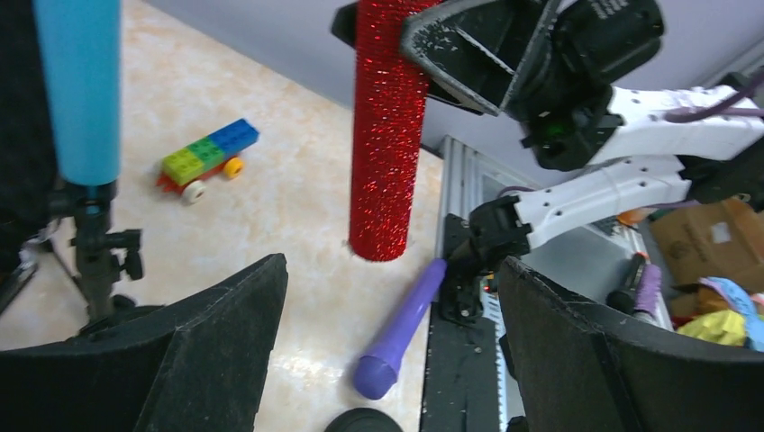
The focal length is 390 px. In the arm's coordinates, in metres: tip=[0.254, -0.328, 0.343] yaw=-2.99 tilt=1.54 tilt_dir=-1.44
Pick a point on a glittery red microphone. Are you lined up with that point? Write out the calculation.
Glittery red microphone: pixel (391, 81)
Where the gripper would land, going straight down: (247, 421)
Offset right in the picture ~ -0.009 m (as if seen from straight overhead; perspective puts the point's pixel right of the landing spot)
Offset up in the picture ~ 0.088 m
Picture right, in the arm's axes = (cos(yaw), sin(yaw)) = (cos(-2.99), sin(-2.99)) = (-0.989, -0.151)
Picture up, in the arm's axes = (-sin(yaw), cos(yaw)) = (0.151, -0.989)
Move = offset right * picture right + offset up * picture up = -0.009 * (-0.989, -0.151) + 0.088 * (0.151, -0.989) = (0.022, -0.086) m
New position = tip + move = (0.254, -0.328) + (0.022, -0.086) = (0.276, -0.414) m
Length of the move = sqrt(0.022**2 + (-0.086)**2) = 0.089 m
Lined up (within 0.02 m)? 0.089 >= 0.02, so no
